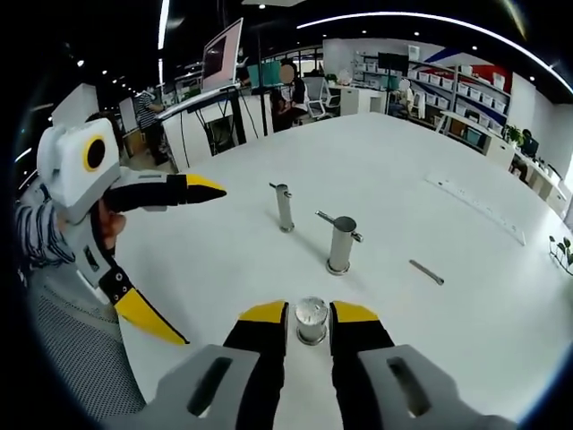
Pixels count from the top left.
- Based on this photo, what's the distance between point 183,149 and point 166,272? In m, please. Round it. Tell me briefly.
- Looks like 1.91 meters.
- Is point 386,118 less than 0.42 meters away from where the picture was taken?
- No
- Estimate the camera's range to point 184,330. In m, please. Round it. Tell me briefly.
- It's about 0.14 meters away.
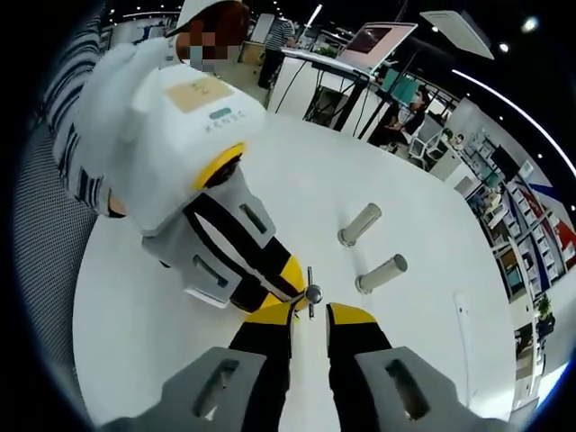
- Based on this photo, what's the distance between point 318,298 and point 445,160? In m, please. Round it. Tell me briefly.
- Looks like 3.53 meters.
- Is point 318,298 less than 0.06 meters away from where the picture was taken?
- No
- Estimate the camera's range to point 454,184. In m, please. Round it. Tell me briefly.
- It's about 2.49 meters away.
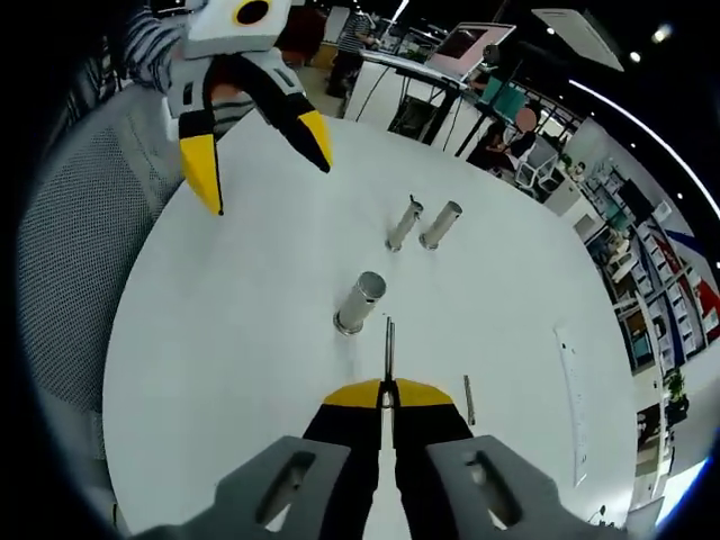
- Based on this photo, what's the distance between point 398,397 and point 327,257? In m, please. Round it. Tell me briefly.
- Looks like 0.17 meters.
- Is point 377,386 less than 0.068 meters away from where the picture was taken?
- No
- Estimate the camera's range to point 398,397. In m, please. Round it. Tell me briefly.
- It's about 0.09 meters away.
